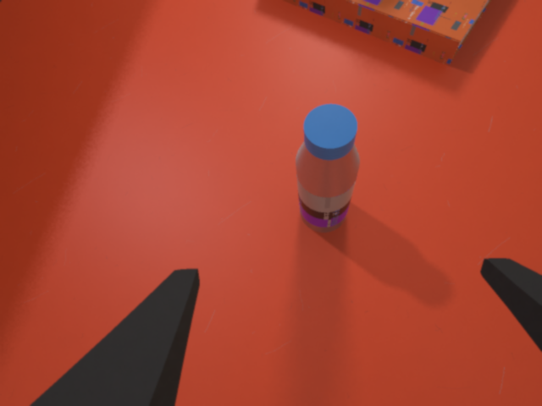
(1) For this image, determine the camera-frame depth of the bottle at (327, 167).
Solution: The bottle at (327, 167) sits about 0.210m away.
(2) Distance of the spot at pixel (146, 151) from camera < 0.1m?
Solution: no
